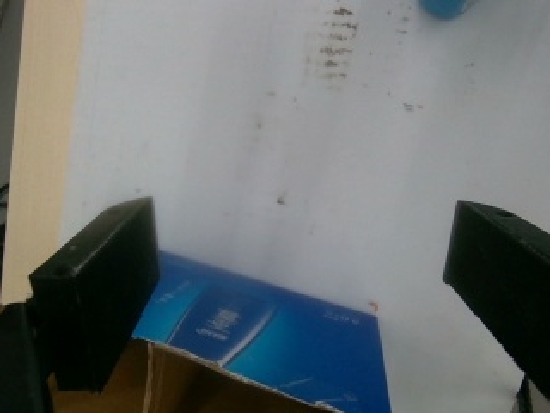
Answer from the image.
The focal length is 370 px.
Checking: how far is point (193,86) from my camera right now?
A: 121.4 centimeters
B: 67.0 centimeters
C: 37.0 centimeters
C
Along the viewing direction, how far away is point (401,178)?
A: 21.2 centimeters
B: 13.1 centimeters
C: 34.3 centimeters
C
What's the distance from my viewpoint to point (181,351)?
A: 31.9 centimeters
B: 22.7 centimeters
B
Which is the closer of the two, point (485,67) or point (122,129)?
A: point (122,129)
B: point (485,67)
B
